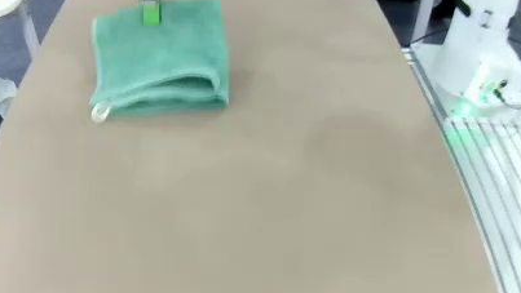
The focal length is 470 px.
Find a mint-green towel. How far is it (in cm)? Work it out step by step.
Location: (167, 67)
Opposite edges: (97, 63), (227, 50)
Size in pixels = sqrt((227 - 97)^2 + (63 - 50)^2) = 131 px
True size: about 17.6 cm
Depth = focal length * true size / size in pixels = 470 * 17.6 / 131 = 63.1 cm
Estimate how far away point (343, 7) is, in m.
0.78
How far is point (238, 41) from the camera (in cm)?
70.9
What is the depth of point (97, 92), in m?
0.60
